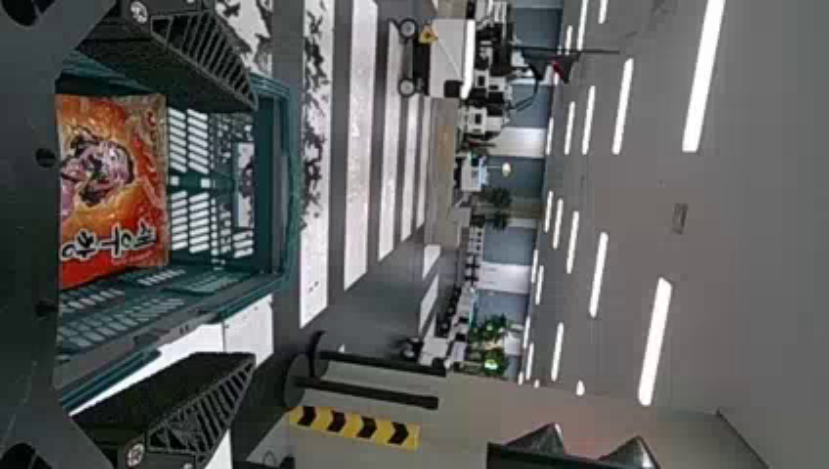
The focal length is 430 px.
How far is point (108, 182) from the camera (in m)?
0.349
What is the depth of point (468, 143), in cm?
1001.5
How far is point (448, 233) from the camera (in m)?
6.843
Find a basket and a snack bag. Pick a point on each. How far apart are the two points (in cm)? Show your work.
Basket: at (130, 311), depth ≈ 32.5 cm
Snack bag: at (110, 127), depth ≈ 34.9 cm
Difference in the image plane ≈ 15.2 cm
Depth difference = 34.9 - 32.5 = 2.4 cm
Total distance = √(difference in the image plane² + depth difference²) = √(15.2² + 2.4²) = 15.4 cm
